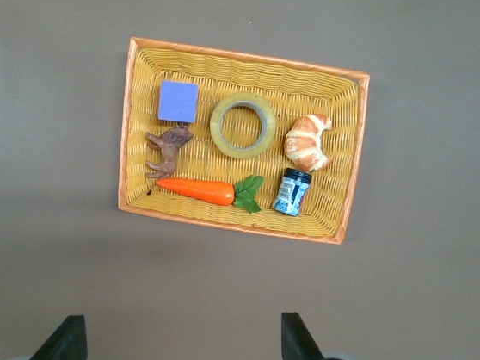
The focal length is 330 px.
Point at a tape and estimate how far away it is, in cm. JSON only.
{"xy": [242, 99], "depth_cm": 55.4}
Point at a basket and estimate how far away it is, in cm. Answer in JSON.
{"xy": [299, 89], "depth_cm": 58.1}
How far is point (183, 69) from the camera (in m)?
0.575
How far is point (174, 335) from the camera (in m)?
0.660
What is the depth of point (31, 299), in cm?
65.6
